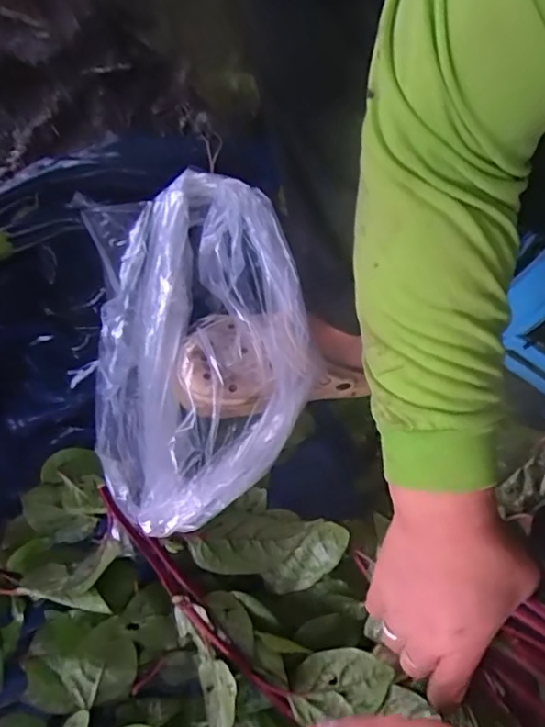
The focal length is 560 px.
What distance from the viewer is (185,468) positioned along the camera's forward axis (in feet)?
1.539

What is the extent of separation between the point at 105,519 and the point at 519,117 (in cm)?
46.2

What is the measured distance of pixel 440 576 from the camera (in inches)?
13.44

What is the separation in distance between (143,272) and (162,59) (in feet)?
1.459

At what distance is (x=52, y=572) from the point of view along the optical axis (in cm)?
50.1

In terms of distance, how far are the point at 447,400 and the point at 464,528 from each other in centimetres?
8.2

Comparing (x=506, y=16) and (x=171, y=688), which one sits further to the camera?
(x=171, y=688)

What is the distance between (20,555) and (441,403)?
0.401 meters

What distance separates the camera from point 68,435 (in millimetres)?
565

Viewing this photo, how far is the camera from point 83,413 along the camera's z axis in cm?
58.4

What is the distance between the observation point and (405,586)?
355 mm

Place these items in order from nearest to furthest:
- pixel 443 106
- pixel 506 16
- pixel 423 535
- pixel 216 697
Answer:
pixel 506 16
pixel 443 106
pixel 423 535
pixel 216 697

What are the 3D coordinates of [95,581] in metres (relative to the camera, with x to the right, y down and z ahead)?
(-0.155, 0.191, 0.487)

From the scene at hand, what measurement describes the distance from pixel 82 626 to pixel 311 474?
248 millimetres

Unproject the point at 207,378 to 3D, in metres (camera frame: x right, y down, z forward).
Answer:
(-0.063, 0.015, 0.540)

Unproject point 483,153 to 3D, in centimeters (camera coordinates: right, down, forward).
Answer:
(10.3, -10.2, 27.1)

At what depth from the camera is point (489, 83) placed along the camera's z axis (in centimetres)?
24.6

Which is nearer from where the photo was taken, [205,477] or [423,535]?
[423,535]

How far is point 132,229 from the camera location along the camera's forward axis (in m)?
0.643

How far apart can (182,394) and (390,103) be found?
0.373 m

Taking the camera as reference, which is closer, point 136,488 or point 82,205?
point 136,488

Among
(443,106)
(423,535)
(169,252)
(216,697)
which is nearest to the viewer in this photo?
(443,106)

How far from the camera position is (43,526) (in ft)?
1.700
